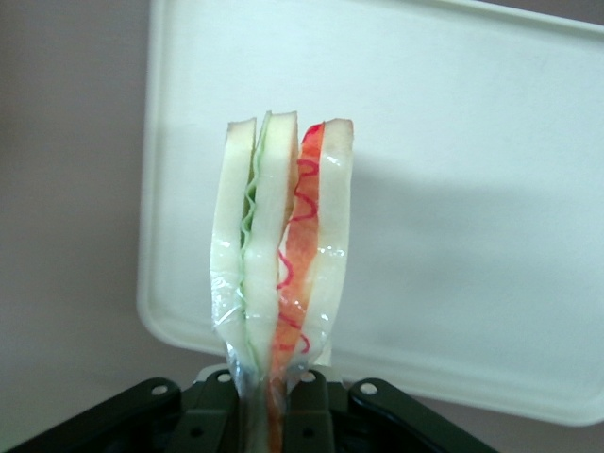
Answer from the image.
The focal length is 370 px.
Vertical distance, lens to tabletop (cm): 25
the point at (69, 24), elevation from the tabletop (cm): 0
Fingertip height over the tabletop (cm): 11
